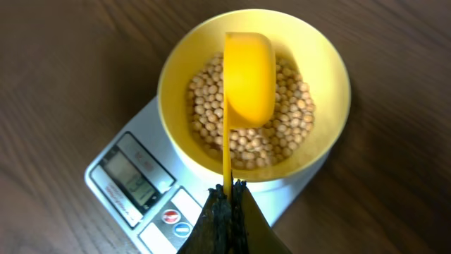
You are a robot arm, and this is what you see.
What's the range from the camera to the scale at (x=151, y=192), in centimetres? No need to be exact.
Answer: about 19 cm
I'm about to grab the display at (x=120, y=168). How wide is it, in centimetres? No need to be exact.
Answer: about 2 cm
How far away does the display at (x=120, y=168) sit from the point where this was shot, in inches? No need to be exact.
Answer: about 8 in
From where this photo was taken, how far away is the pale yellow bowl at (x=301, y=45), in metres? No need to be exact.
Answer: about 0.16 m
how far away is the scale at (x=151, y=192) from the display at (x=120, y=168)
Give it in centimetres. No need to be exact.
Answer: about 4 cm
